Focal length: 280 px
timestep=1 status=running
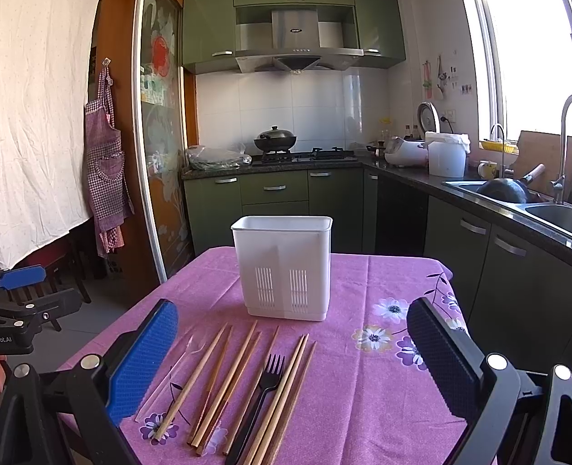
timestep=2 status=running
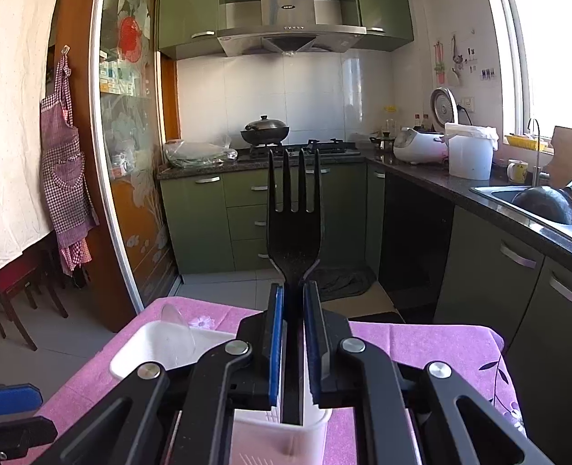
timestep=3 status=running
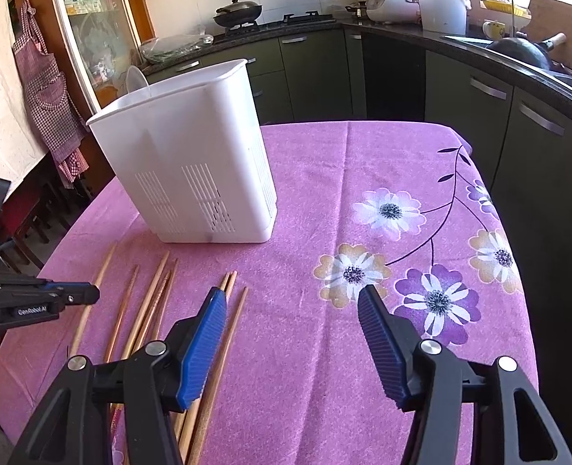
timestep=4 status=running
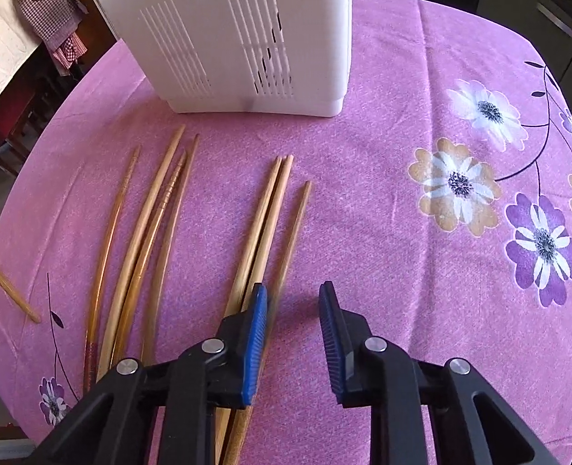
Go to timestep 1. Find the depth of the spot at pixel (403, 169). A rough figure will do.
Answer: 1.46 m
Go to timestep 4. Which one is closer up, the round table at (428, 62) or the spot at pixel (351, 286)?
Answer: the spot at pixel (351, 286)
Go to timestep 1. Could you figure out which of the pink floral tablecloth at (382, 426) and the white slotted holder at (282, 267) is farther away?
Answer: the white slotted holder
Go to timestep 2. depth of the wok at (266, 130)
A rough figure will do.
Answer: 1.64 m
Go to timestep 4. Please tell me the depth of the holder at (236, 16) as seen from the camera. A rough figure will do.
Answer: 0.10 m
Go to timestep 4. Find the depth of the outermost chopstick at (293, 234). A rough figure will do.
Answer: 0.14 m
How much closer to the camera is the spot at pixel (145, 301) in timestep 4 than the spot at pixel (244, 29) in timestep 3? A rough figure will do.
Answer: 1.32 m
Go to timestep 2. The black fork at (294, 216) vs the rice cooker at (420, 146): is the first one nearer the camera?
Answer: yes
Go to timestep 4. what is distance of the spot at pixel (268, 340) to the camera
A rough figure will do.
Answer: 0.13 m
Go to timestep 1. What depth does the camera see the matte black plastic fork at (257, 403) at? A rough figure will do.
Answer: 0.28 m
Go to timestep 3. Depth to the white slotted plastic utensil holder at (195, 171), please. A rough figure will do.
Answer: 0.21 m
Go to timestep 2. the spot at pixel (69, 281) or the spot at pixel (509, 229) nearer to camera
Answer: the spot at pixel (509, 229)
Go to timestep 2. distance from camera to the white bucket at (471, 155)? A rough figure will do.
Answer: 0.90 m
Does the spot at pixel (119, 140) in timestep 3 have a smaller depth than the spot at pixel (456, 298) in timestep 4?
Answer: no
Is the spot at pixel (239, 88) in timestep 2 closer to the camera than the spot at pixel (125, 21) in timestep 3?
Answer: no
